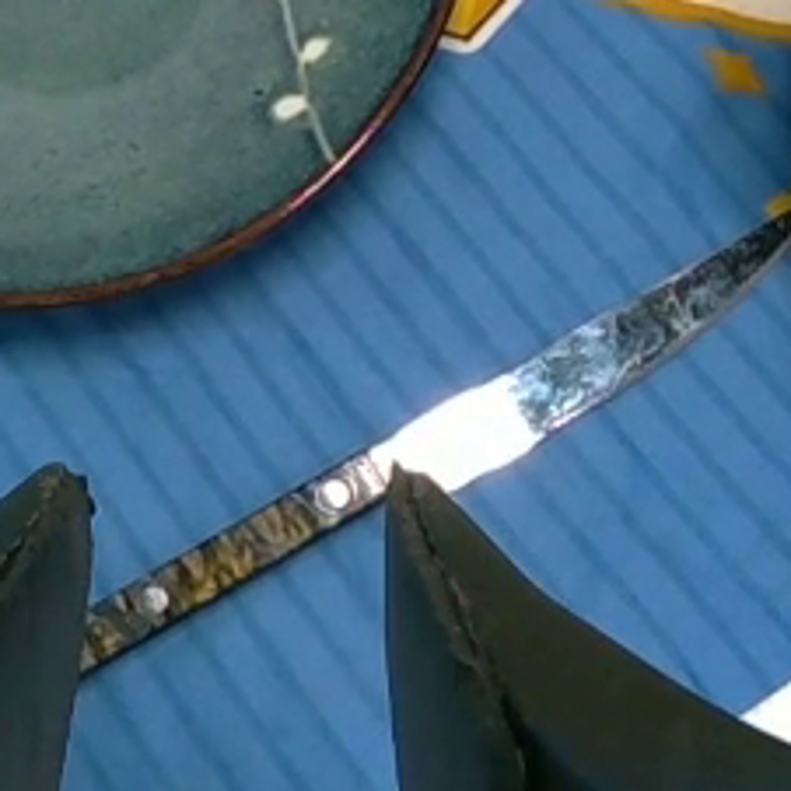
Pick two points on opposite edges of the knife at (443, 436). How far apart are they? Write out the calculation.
Physical size ≈ 1.9 cm
Edges: (428, 409), (469, 482)
Size in the image = √((469 - 428)² + (482 - 409)²) = 84 px
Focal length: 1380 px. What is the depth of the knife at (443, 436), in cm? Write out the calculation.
Depth = focal length · physical size / size in the image = 1380 · 1.9 / 84 = 31.2 cm
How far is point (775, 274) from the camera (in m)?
0.317
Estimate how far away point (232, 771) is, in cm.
29.5
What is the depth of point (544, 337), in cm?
31.8
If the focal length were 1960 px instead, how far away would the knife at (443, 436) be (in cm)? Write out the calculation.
Depth = focal length · physical size / size in the image = 1960 · 1.9 / 84 = 44.3 cm
